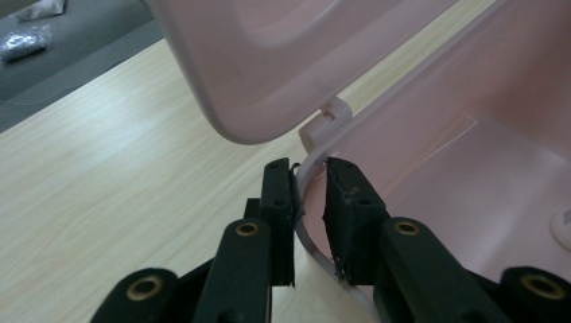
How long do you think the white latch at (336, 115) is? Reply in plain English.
It comes to about 0.017 m.
